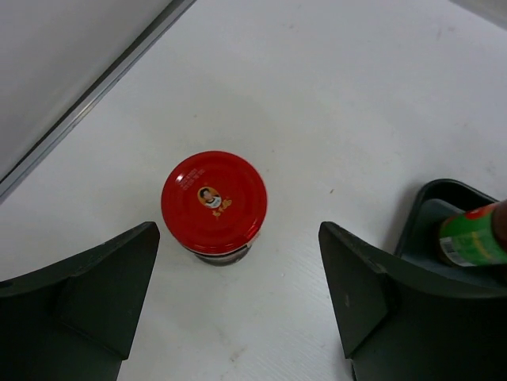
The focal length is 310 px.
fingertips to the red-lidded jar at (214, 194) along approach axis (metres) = 0.039
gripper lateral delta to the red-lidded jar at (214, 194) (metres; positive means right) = -0.016
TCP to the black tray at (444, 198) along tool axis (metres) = 0.130
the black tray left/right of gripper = right
